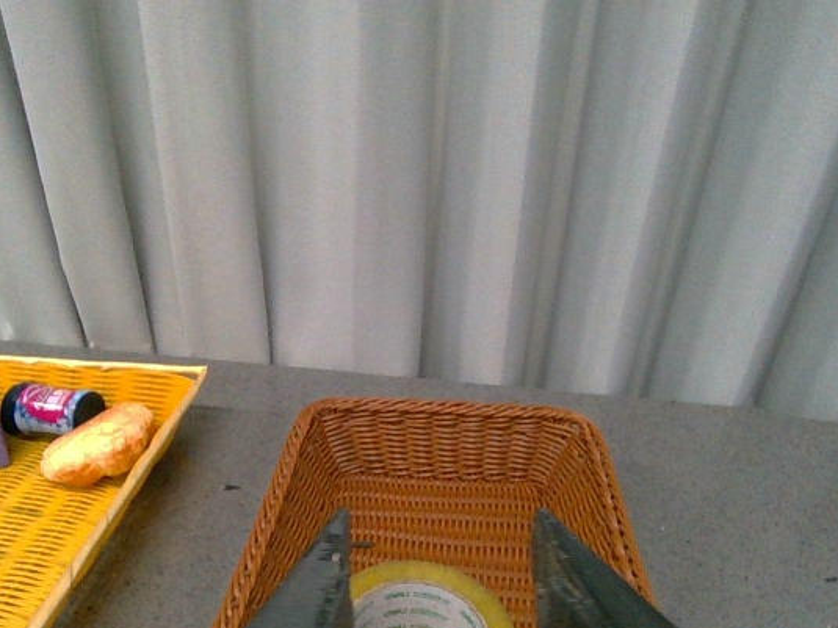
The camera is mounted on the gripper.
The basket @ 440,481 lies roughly 16.7 inches from the fingertips.
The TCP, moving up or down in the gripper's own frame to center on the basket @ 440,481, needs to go 10.3 inches down.
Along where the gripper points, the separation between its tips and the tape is 7.2 inches.
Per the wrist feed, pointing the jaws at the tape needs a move down.
